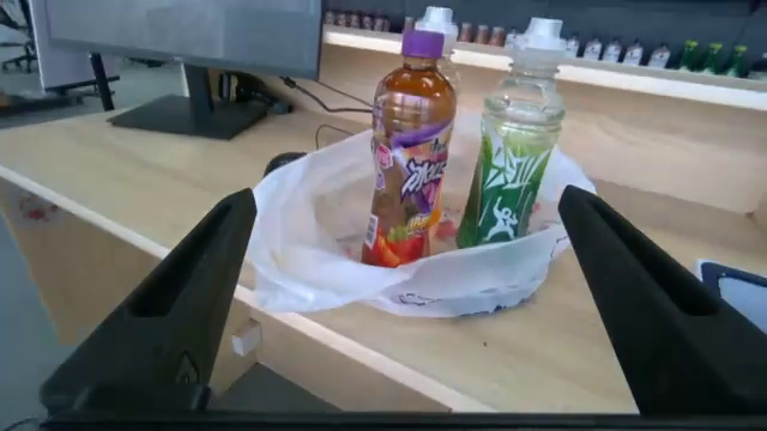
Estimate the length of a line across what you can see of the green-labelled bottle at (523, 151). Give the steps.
Real size ≈ 5.7 cm
Endpoints: (480, 143), (549, 156)
Size in pixels = √((549 - 480)² + (156 - 143)²) = 70 px
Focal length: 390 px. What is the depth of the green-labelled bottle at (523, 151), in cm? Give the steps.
Depth = focal length · real size / size in pixels = 390 · 5.7 / 70 = 31.8 cm
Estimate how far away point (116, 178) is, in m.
0.513
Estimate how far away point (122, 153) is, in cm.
59.1
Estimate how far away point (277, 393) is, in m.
1.290
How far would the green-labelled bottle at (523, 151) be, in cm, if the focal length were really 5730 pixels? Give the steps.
Depth = focal length · real size / size in pixels = 5730 · 5.7 / 70 = 466.6 cm
